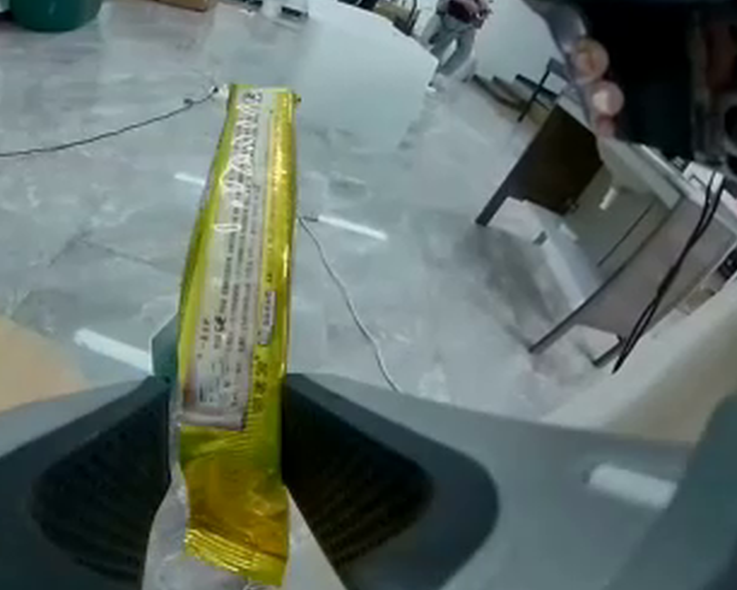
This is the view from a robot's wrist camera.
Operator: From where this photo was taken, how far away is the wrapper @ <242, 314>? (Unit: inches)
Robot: 4.4 in.
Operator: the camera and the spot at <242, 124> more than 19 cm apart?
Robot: No.
